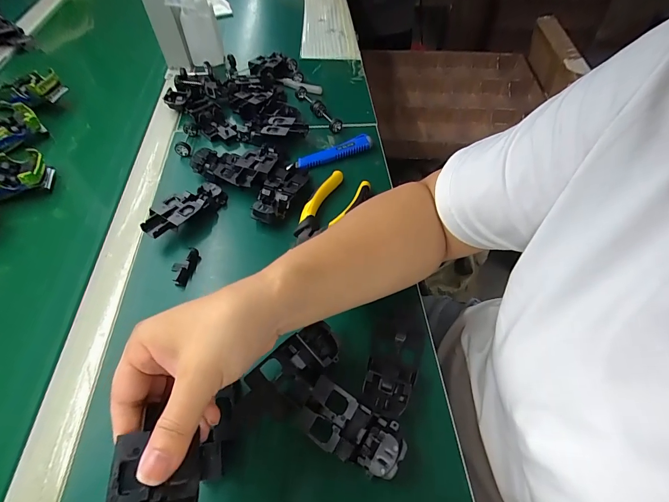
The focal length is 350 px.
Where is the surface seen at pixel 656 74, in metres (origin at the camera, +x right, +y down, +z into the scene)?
(0.162, -0.089, 0.176)

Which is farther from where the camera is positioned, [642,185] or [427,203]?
[427,203]

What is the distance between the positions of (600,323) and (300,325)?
0.630 feet

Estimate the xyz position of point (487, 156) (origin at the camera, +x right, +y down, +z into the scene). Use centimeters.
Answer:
(12.5, -7.7, 28.6)

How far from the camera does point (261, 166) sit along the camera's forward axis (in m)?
0.426

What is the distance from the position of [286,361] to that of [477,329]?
0.232 meters

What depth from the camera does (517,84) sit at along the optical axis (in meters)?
0.945

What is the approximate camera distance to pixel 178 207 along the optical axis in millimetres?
388

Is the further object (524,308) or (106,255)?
(106,255)

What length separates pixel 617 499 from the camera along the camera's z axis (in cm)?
19.2

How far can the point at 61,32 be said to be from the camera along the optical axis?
0.799m

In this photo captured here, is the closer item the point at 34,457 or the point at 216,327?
the point at 216,327

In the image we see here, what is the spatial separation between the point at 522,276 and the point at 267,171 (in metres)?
0.298

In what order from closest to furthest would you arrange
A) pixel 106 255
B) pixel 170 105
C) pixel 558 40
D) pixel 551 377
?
1. pixel 551 377
2. pixel 106 255
3. pixel 170 105
4. pixel 558 40

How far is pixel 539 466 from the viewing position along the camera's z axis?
9.37 inches

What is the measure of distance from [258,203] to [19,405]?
30.9cm

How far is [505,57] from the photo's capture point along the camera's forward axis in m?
1.025

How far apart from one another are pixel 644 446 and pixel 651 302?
0.253 feet

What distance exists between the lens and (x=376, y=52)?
1.013 metres

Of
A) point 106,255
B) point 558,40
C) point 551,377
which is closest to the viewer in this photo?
point 551,377

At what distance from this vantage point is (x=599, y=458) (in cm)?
20.4

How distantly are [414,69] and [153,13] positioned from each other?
0.758 meters

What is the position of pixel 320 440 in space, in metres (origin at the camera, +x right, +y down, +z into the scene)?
(-0.010, 0.143, 0.264)
